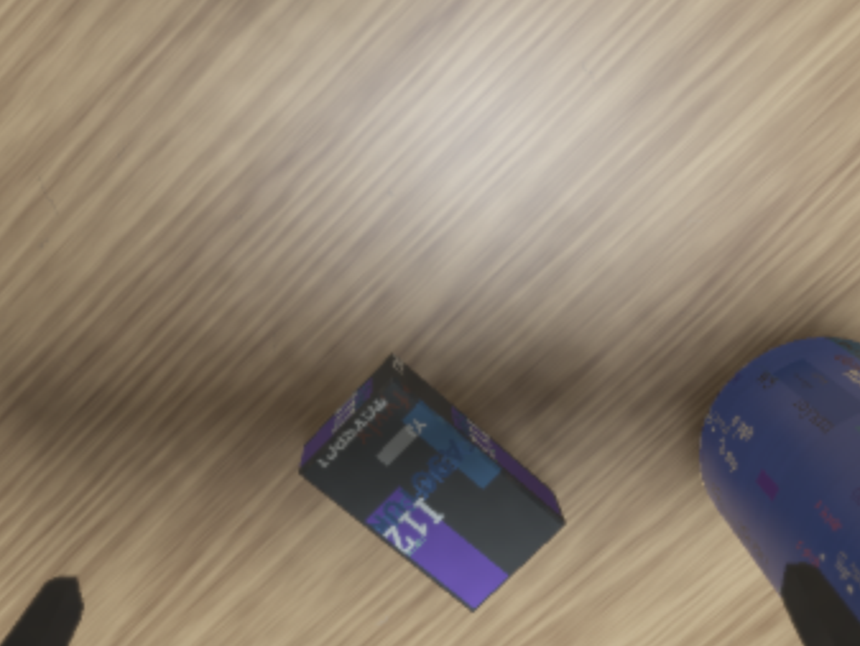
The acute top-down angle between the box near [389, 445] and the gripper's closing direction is 44°.
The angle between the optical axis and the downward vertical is 17°.
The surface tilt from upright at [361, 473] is 90°.
